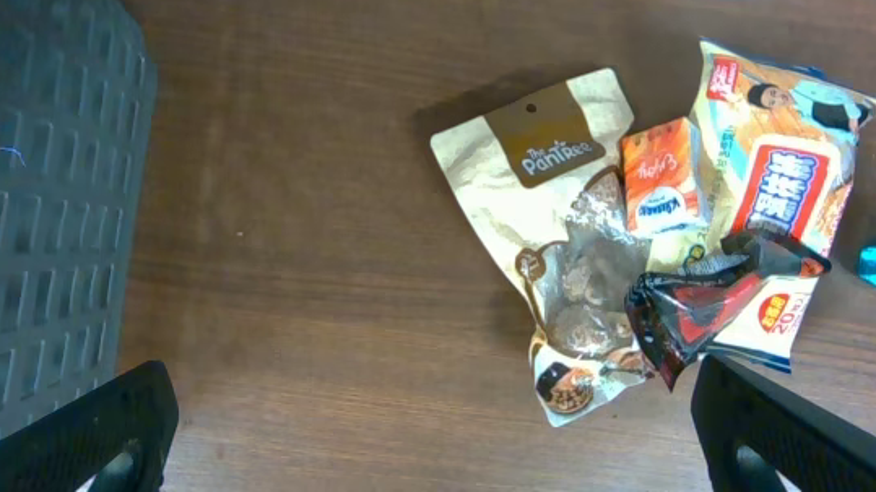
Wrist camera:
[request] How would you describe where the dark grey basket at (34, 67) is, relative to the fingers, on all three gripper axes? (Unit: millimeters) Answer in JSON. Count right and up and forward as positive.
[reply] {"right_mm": -194, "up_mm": 19, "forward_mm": 183}
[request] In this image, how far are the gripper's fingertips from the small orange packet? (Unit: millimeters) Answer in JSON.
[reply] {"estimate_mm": 300}
